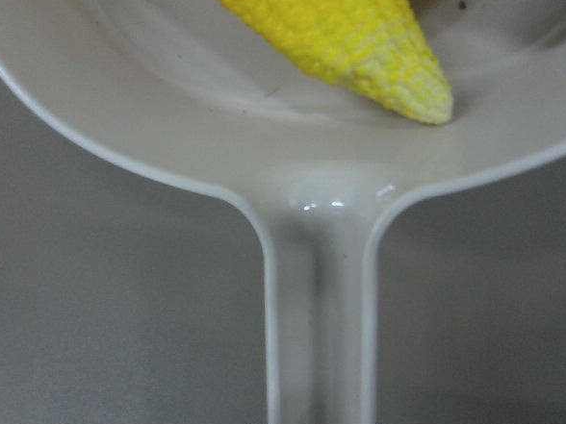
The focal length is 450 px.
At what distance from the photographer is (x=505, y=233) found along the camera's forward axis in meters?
0.214

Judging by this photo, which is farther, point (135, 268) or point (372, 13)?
point (135, 268)

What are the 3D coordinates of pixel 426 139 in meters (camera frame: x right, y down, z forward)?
(0.044, -0.022, 0.138)

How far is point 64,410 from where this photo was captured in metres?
0.307

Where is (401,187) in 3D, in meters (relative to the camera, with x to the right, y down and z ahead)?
(0.032, -0.007, 0.122)

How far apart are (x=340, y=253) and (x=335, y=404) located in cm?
5.5

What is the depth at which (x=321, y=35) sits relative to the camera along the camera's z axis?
128 millimetres

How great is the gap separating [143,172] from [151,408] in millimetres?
221

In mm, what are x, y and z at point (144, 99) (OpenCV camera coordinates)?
(-49, -40, 160)

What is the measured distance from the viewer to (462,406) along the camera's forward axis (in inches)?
9.62

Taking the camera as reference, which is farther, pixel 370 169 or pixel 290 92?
pixel 290 92

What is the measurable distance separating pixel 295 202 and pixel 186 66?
0.267ft

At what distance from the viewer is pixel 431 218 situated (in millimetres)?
220

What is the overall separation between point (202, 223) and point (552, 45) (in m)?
0.177

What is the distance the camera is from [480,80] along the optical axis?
154mm

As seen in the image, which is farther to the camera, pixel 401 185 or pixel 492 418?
pixel 492 418

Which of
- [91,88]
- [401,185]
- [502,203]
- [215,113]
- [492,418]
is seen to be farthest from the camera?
[492,418]

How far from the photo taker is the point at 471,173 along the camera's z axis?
0.360 feet

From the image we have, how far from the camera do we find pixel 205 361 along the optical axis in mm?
272

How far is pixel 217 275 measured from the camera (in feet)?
0.831

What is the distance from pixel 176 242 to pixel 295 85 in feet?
0.407

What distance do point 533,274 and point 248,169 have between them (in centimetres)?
16.0

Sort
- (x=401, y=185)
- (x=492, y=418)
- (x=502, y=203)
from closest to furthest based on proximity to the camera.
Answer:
(x=401, y=185) < (x=502, y=203) < (x=492, y=418)
